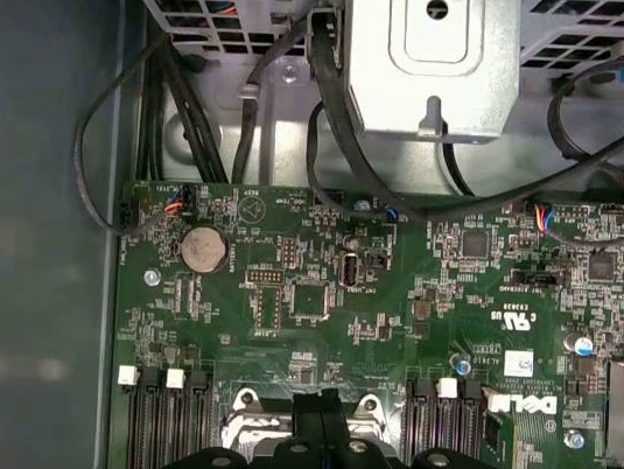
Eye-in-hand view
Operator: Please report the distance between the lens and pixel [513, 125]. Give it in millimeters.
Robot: Somewhere near 228 mm.
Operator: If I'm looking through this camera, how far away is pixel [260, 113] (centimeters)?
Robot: Close to 22.4 cm.
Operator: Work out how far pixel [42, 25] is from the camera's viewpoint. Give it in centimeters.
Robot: Pixel [42, 25] sits about 14.0 cm away.
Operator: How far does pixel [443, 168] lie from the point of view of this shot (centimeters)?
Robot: Maybe 22.7 cm.
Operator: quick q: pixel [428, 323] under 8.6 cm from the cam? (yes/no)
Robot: No
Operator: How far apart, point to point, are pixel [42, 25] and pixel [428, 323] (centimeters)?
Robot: I'd say 18.9 cm.
